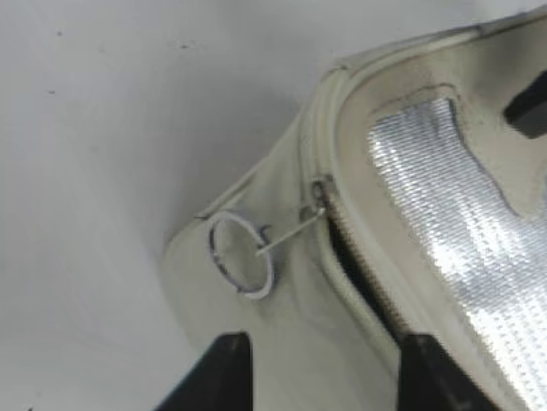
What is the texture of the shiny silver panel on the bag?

A fine grid of small bumps

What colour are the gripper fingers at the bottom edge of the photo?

Black

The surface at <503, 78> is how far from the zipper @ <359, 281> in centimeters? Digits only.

9.6

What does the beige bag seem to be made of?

The beige bag seems to be made of fabric.

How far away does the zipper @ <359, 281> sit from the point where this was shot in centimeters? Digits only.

17.9

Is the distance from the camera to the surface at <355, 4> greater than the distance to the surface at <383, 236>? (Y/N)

Y

